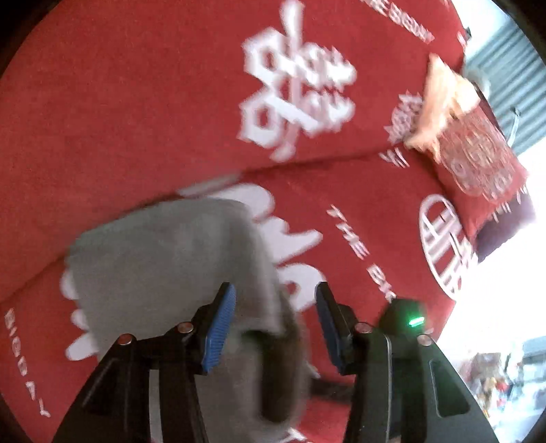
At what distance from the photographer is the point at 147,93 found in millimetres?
116

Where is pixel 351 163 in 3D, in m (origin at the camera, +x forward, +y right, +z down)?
(0.394, 0.156, -0.117)

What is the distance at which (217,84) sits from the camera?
147mm

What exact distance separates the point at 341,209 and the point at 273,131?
0.182 m

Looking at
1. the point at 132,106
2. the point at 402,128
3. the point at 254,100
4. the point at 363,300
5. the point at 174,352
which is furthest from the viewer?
the point at 402,128

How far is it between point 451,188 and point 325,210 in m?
0.437

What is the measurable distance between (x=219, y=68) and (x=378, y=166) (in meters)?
0.394

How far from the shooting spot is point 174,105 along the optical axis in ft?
0.456

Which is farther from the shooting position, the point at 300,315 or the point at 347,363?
the point at 300,315

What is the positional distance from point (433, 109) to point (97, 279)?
0.712 m

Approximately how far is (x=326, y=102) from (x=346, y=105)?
0.044 meters

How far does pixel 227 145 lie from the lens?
8.29 inches

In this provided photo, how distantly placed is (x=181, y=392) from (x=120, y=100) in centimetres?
17.3

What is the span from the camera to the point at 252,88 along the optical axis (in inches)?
6.75

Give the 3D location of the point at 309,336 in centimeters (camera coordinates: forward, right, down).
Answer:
(23.0, 4.5, 14.0)

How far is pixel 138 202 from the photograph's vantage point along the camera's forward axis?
206 millimetres

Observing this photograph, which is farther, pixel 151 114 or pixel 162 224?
pixel 162 224

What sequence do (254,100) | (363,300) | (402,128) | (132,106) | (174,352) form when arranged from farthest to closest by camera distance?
(402,128)
(363,300)
(254,100)
(132,106)
(174,352)

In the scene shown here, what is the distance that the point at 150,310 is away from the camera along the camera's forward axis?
0.644ft

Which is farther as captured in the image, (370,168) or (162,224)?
(370,168)

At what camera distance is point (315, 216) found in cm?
32.0

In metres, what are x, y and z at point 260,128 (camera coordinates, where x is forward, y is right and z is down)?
(0.215, -0.013, -0.102)

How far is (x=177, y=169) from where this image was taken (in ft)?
0.652
